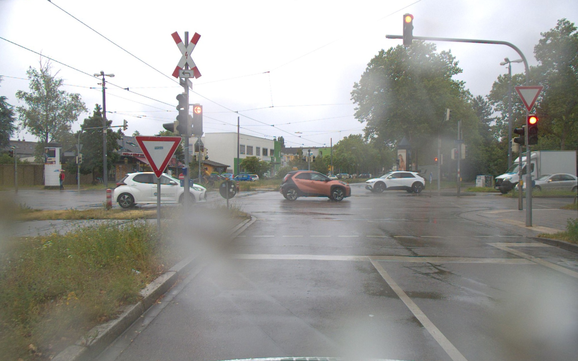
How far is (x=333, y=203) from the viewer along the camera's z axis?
23.7 meters

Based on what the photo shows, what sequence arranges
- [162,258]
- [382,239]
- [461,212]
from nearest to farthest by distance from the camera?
[162,258] < [382,239] < [461,212]

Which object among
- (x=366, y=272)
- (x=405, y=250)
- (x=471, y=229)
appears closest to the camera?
(x=366, y=272)

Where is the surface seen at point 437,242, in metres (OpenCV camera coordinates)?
(3.25, 1.40, 10.97)

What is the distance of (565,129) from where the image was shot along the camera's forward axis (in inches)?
1806

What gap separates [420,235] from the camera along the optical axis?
40.1 ft

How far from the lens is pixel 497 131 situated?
14.7 m

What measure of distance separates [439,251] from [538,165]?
28.8 m

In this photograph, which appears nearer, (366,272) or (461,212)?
(366,272)

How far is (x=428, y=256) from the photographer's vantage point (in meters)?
9.17

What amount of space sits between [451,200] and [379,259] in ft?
60.5

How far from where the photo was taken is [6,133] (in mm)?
73475

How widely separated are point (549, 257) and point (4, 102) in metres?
81.1

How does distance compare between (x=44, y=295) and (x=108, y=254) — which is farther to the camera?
(x=108, y=254)

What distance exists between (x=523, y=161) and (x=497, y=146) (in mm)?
22777

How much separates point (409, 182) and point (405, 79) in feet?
74.3

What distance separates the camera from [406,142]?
51.2 m

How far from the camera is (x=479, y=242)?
11102mm

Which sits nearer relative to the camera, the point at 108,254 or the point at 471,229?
the point at 108,254

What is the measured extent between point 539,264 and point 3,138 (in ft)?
267

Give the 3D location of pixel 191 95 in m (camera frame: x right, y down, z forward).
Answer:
(-1.86, -1.43, 8.84)

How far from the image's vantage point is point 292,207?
25232mm

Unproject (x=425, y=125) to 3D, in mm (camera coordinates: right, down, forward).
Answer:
(14255, -5333, 52534)
